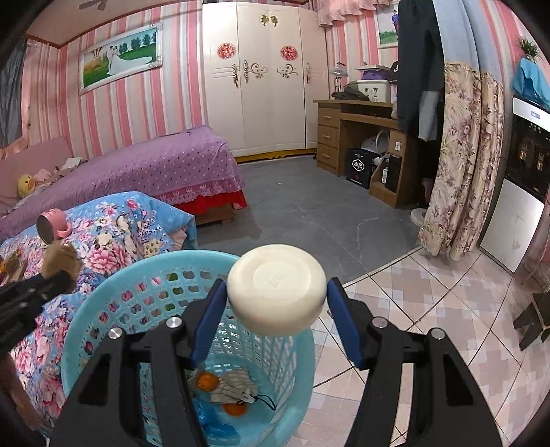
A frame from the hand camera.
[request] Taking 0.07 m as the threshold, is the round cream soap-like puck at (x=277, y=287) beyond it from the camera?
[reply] Yes
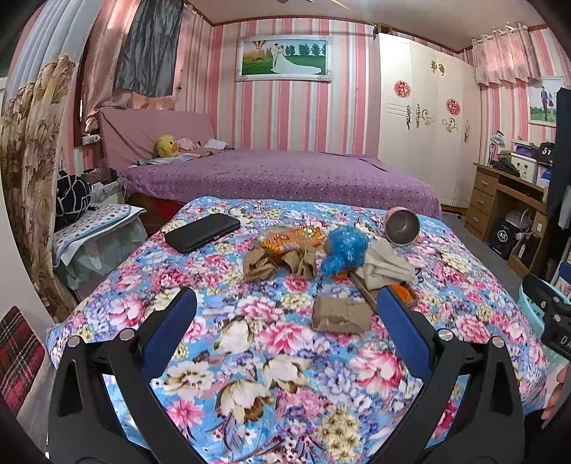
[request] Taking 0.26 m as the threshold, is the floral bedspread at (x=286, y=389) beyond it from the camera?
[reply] No
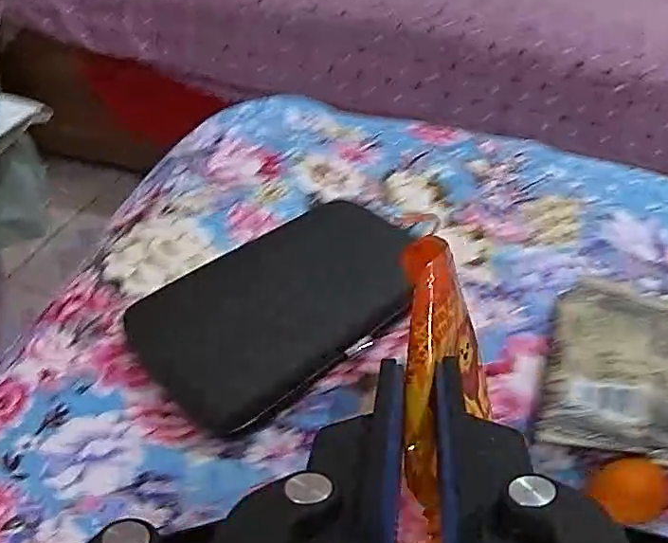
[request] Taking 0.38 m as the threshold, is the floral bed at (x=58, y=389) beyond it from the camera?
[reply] No
